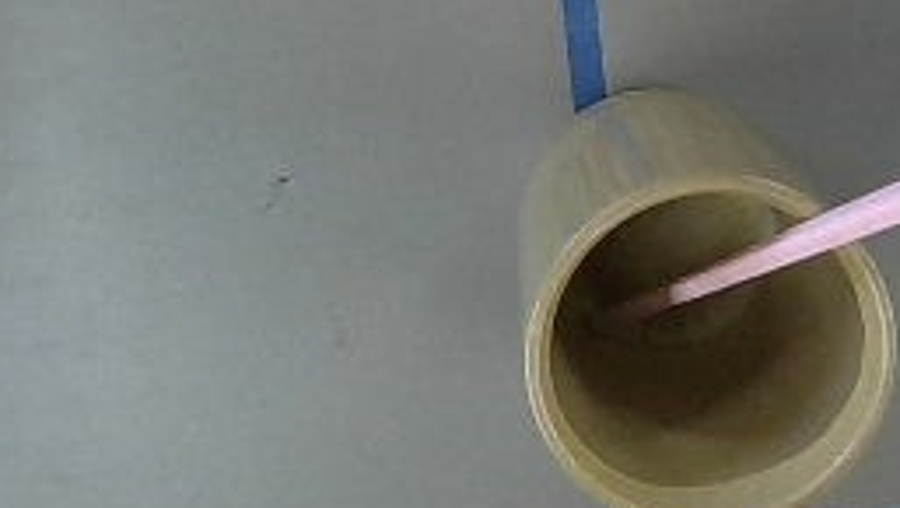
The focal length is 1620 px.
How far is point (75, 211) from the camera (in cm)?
48.0
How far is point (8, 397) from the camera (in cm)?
49.0
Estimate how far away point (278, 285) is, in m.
0.485
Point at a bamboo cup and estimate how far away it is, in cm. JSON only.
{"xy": [702, 369], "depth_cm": 44.8}
